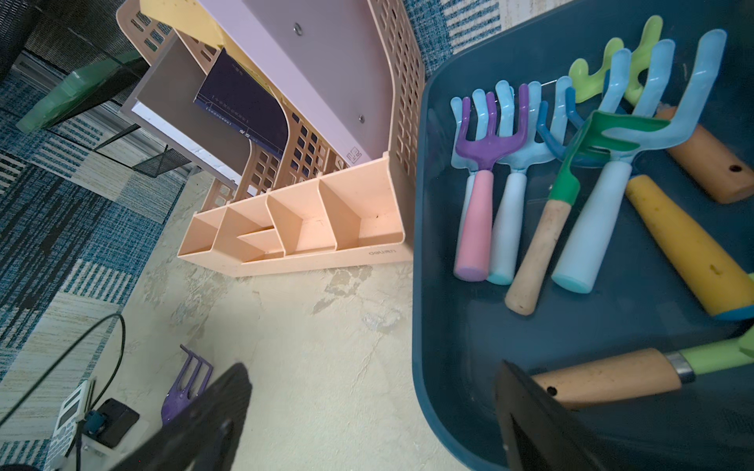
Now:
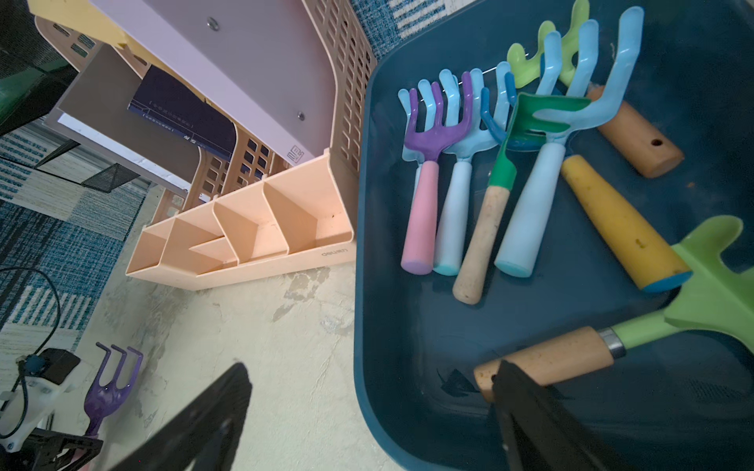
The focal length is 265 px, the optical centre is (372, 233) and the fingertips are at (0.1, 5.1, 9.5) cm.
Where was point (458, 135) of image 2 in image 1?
[514, 146]
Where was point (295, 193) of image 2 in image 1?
[346, 192]
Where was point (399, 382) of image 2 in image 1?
[450, 384]
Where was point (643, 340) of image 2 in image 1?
[714, 367]
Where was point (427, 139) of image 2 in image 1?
[480, 148]
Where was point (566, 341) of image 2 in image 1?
[629, 360]
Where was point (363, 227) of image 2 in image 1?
[420, 230]
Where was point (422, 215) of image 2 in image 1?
[477, 223]
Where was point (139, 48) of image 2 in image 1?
[233, 50]
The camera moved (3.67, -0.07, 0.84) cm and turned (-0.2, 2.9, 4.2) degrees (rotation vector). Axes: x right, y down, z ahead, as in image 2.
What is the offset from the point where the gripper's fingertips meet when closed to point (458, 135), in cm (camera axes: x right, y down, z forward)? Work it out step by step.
In image 1: (514, 146)
Lens distortion: small
Corrected for the turn = (514, 146) rotated by (0.2, -2.9, -4.2) degrees = (491, 138)
Parallax in x = 491 - 458 = 33 px
Pixels from centre = 491 - 372 = 119 px
Depth = (focal length * move right - pixels from centre * move ahead) / parallax = (265 * 3.67 - 119 * 0.84) / 33 = (972.55 - 99.96) / 33 = 872.59 / 33 = 26.4 cm
Right of the camera: about 8.6 cm
Down from the camera: about -9.2 cm
From the fingertips = (right, down, depth) - fingertips = (8.6, -9.2, 26.4) - (0.1, 5.1, 9.5) = (8.5, -14.3, 16.9) cm
Between the fingers? no
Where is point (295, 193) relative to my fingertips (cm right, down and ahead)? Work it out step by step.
In image 1: (346, 192)
Lens distortion: small
Corrected for the turn = (346, 192) rotated by (0.2, -2.9, -4.2) degrees = (329, 193)
Parallax in x = 329 - 295 = 34 px
Pixels from centre = 329 - 372 = -43 px
Depth = (focal length * move right - pixels from centre * move ahead) / parallax = (265 * 3.67 - (-43) * 0.84) / 34 = (972.55 - (-36.12)) / 34 = 1008.67 / 34 = 29.7 cm
Right of the camera: about -8.7 cm
Down from the camera: about -4.2 cm
From the fingertips = (right, down, depth) - fingertips = (-8.7, -4.2, 29.7) - (0.1, 5.1, 9.5) = (-8.8, -9.3, 20.2) cm
Between the fingers? no
